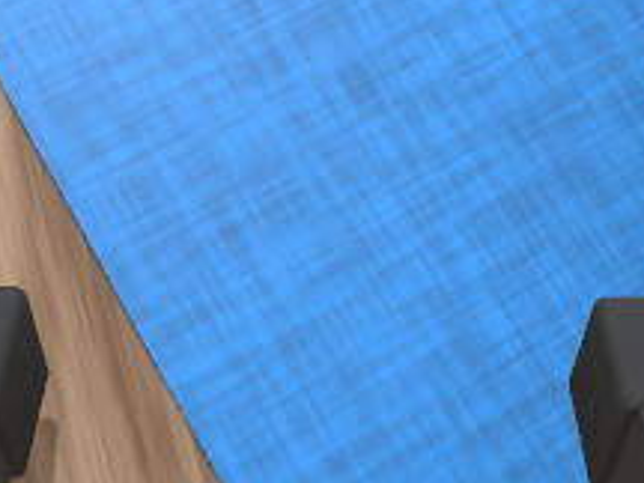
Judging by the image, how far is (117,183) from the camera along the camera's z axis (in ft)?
0.467

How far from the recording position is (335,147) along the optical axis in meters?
0.150

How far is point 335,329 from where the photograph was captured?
0.472 ft

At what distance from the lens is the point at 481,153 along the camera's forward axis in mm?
155

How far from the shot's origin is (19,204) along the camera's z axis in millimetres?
140

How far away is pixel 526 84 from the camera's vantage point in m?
0.159

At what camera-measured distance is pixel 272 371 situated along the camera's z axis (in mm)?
141

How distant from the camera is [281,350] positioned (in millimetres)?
142
